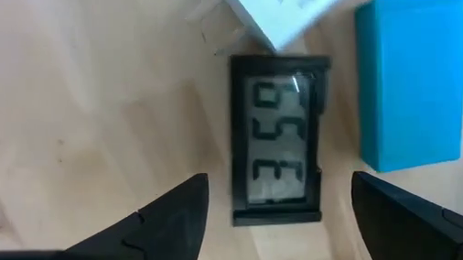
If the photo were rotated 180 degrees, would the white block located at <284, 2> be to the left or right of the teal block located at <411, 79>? right
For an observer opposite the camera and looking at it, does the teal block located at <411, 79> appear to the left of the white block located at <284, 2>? yes
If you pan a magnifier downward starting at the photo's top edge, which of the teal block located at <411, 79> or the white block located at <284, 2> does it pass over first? the white block
